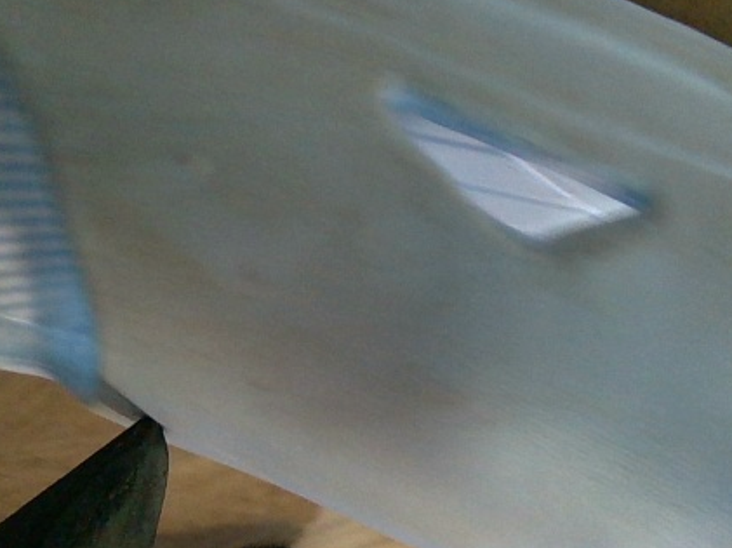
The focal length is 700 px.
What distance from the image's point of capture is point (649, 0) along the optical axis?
0.090m

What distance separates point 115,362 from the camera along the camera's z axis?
9.7 cm

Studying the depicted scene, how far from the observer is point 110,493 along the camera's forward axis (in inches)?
3.21

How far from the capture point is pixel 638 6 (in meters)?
0.091

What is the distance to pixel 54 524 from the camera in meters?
0.071

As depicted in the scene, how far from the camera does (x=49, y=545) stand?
69 millimetres

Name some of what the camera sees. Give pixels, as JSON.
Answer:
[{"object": "slide", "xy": [334, 267]}]
